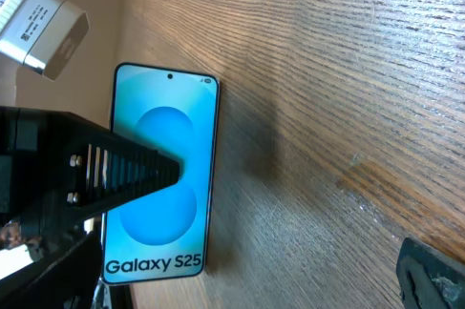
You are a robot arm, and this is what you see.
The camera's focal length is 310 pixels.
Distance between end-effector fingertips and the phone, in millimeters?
134

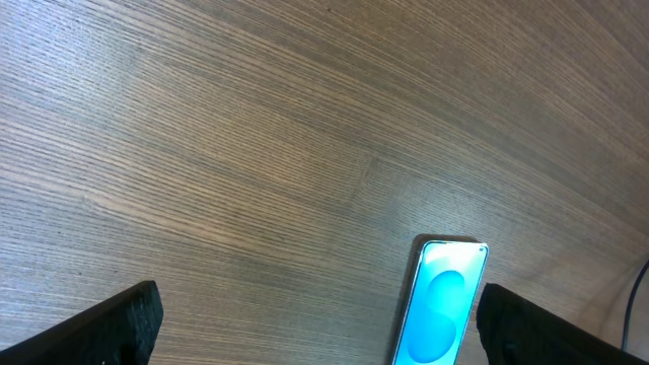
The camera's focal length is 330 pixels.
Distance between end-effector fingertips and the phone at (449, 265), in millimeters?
223

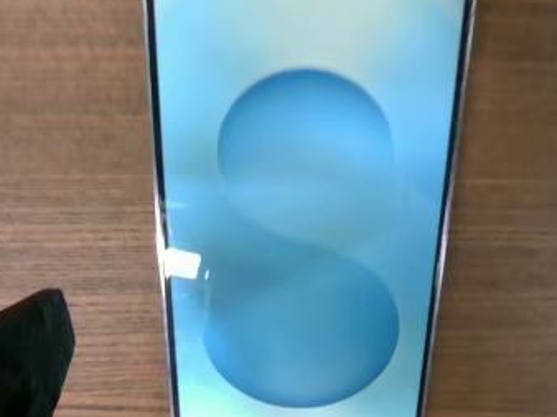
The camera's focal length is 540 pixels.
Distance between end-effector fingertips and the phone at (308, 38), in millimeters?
63

